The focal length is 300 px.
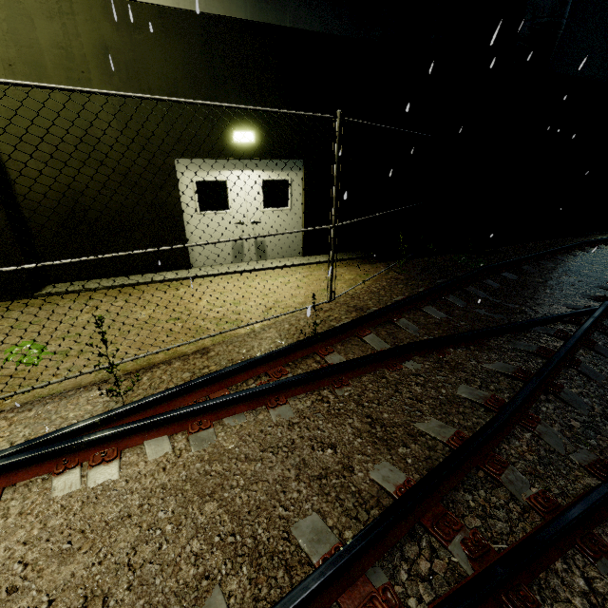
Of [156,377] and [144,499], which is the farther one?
[156,377]

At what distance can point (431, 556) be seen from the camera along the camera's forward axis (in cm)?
197

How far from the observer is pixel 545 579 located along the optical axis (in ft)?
6.14

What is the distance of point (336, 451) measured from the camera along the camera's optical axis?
2.70 metres

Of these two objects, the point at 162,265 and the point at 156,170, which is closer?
the point at 156,170

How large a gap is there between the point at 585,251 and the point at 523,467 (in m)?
9.41

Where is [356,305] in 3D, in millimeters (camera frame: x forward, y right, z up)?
(5445, 944, -26)

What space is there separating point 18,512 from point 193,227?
6.10m

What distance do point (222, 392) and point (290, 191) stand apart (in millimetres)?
5954

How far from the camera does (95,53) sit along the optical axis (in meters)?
5.45

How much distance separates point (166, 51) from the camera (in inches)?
229

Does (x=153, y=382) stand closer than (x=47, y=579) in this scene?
No

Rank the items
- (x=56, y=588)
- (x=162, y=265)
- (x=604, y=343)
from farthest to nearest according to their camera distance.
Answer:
1. (x=162, y=265)
2. (x=604, y=343)
3. (x=56, y=588)

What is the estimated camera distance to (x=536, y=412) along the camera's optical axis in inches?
121

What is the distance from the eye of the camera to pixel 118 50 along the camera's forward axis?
5547 mm

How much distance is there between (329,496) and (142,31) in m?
7.89

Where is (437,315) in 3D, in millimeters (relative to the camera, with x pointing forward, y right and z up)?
(4984, 2188, -195)

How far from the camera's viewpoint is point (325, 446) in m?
2.75

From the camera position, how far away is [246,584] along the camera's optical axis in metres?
1.84

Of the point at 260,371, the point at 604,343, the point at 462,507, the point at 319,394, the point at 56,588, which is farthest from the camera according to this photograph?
the point at 604,343

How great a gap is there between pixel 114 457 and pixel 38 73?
6.67m

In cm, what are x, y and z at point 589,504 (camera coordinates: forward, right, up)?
(209, 196, -138)

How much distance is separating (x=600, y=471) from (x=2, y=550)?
4.45 m
